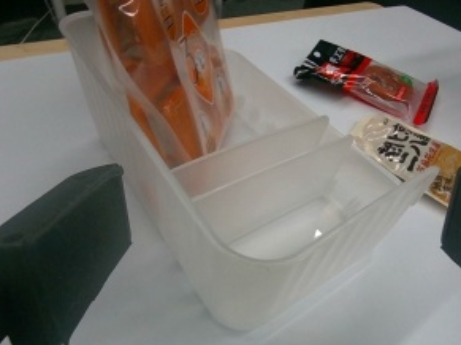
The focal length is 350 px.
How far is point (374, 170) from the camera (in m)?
0.23
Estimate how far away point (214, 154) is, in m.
0.20
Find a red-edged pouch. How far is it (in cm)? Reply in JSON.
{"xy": [376, 83], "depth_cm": 37.7}
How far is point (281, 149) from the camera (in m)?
0.23
